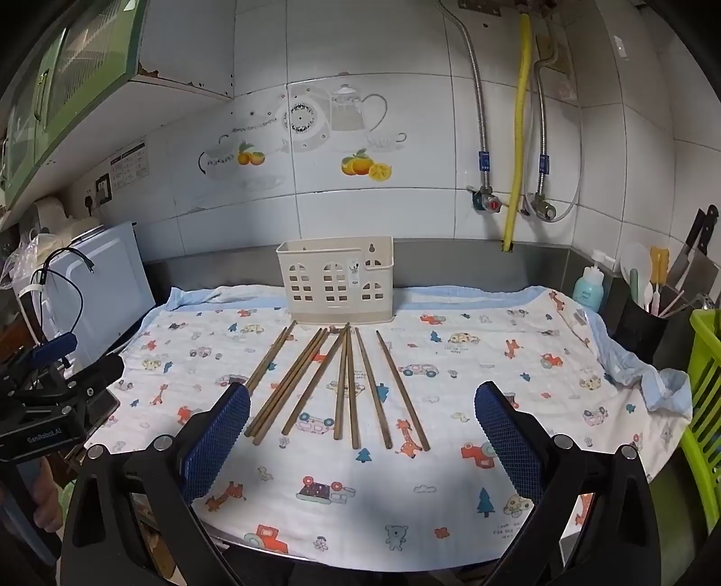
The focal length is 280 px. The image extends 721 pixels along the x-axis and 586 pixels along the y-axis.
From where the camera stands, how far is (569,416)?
26.5 centimetres

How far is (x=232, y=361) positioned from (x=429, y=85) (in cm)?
62.9

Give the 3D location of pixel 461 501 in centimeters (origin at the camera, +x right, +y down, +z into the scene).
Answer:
(9.8, 18.9, 20.6)

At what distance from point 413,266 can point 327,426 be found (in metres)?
0.380

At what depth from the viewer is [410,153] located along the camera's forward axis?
1.580 feet

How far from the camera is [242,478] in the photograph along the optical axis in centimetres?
24.0

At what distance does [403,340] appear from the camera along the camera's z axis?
44.6 cm

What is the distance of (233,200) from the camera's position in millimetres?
545

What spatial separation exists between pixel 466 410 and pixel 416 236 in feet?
1.240

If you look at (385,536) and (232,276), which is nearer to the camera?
(385,536)

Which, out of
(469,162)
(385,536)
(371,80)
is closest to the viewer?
(385,536)

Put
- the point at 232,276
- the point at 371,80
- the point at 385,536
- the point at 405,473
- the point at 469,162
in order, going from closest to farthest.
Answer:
the point at 385,536 < the point at 405,473 < the point at 371,80 < the point at 469,162 < the point at 232,276

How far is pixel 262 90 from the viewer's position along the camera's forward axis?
42.1 centimetres

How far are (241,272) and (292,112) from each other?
375mm

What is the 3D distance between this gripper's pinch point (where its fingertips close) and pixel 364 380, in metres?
0.253

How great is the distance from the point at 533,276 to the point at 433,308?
27.5cm

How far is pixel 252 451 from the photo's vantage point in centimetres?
27.3

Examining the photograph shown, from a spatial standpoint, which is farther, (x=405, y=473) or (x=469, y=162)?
(x=469, y=162)

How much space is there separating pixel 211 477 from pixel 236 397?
0.106ft

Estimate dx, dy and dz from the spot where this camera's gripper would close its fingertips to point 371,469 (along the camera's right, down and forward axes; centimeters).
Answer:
(1.0, 13.3, 12.4)

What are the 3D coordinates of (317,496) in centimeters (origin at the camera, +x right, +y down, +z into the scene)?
(-4.3, 18.8, 22.5)

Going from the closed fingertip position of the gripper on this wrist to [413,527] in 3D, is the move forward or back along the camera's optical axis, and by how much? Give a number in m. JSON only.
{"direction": "forward", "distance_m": 0.061}

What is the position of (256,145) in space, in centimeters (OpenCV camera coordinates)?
(-21.9, -33.8, 48.4)

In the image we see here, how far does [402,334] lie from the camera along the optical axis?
0.461 metres

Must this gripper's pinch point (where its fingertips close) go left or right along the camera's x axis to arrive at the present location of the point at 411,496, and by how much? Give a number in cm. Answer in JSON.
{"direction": "right", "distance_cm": 4.9}

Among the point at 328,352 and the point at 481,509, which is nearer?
the point at 481,509

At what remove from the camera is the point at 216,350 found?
0.443m
